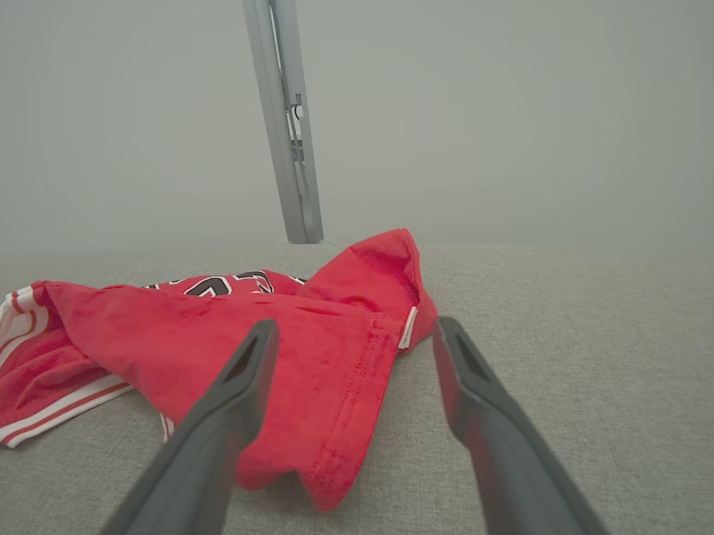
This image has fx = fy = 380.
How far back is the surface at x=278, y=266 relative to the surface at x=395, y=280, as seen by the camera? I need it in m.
0.117 m.

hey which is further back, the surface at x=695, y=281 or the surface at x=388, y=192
The surface at x=388, y=192.

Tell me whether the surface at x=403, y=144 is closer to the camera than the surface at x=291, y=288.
No.

